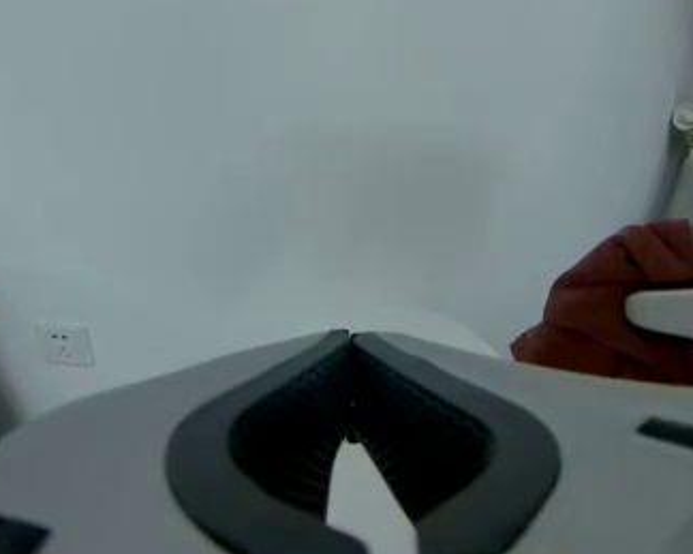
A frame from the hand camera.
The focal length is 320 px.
<question>How far into the scene is the surface at <634, 20>, counting from the camera?</question>
<answer>about 0.568 metres</answer>
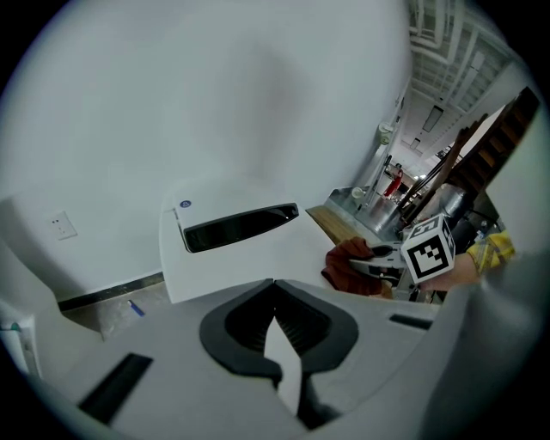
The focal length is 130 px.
<question>How far into the scene is the surface at <333, 240>, counting from the camera?</question>
<answer>about 0.970 metres</answer>
